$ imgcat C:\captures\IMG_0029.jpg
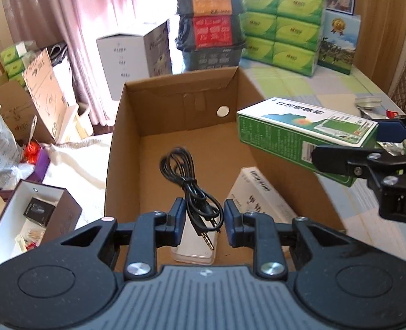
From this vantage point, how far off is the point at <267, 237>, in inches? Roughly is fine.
3 in.
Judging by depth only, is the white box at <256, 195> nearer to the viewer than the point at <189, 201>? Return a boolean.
False
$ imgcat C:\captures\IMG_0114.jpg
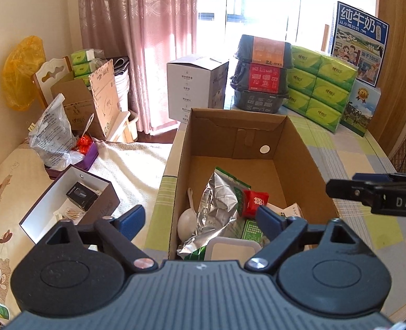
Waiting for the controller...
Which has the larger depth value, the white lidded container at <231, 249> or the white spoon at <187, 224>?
The white spoon.
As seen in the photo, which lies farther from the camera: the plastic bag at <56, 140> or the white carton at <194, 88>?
The plastic bag.
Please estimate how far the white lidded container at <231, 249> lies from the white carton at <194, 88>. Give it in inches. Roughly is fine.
16 in.
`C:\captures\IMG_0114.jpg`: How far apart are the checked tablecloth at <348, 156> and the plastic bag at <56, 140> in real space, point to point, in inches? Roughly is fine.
48 in.
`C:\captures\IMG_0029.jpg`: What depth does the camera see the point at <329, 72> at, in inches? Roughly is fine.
25 in.
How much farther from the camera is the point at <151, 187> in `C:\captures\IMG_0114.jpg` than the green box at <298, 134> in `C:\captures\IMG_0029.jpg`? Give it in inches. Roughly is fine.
23 in.
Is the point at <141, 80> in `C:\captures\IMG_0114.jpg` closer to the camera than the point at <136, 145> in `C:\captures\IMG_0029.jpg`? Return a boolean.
False
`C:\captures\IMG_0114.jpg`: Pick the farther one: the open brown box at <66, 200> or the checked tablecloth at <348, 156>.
The open brown box.
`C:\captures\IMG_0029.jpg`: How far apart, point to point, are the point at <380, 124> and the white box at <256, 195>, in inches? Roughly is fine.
7 in.
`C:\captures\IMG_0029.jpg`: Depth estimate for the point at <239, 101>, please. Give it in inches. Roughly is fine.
17 in.
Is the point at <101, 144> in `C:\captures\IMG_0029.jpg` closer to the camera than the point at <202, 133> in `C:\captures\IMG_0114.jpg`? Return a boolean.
False
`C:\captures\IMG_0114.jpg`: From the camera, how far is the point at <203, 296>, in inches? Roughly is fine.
2 in.
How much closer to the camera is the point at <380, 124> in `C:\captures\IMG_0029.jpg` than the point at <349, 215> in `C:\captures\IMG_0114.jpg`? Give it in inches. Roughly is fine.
8 in.
